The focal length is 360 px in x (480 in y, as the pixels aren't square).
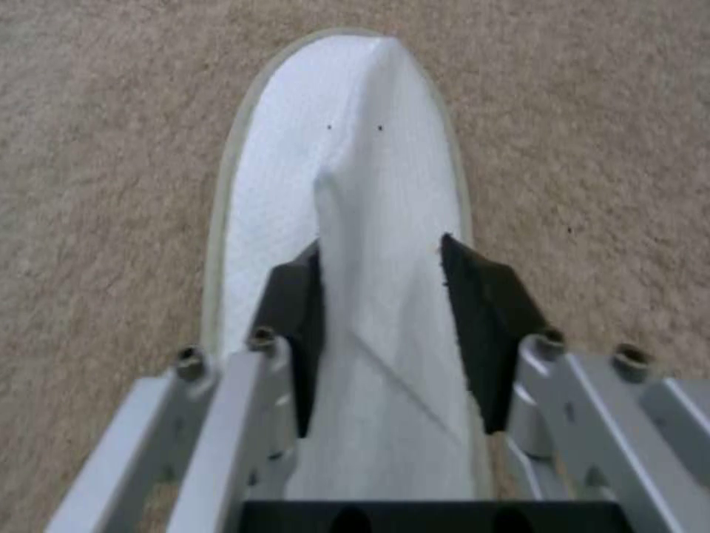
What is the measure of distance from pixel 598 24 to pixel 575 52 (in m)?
0.038

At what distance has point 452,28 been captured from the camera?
0.218 metres

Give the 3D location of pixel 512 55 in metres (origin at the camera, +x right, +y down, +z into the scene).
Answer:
(0.090, -0.091, 0.205)

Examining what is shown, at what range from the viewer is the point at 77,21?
217mm

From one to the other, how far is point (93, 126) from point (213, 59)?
67 mm

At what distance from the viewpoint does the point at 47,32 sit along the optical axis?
0.212 m

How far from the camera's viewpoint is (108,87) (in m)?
0.195

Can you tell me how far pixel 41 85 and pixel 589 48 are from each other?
313mm

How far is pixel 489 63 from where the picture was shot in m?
0.202

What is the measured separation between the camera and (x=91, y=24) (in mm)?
216

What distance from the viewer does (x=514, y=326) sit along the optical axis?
87mm

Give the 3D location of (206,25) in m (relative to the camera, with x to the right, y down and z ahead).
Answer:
(-0.090, -0.108, 0.213)

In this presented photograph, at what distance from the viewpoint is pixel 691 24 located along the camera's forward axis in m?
0.227

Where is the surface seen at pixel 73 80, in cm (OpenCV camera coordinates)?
(-15.8, -7.8, 19.8)

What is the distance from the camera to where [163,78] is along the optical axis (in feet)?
0.641

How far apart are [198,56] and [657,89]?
0.254 metres

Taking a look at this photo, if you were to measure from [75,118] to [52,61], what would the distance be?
0.040 metres

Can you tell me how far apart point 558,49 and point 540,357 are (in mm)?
186
